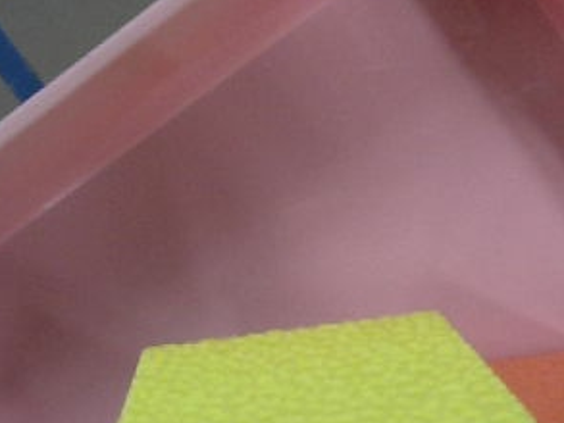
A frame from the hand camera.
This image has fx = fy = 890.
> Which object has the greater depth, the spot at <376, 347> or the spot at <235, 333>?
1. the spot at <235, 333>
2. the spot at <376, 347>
1
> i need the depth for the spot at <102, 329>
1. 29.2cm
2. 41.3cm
1
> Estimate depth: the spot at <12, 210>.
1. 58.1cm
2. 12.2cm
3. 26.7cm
3
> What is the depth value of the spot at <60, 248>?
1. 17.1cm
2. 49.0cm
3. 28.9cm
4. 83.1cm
3
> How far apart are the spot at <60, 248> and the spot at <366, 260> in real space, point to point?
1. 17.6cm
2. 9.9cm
2
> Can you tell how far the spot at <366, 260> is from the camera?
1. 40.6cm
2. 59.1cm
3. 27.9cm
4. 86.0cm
3
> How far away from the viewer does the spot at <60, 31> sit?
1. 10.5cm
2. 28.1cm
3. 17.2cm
2
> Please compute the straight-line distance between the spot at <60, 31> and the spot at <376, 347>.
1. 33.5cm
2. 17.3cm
2
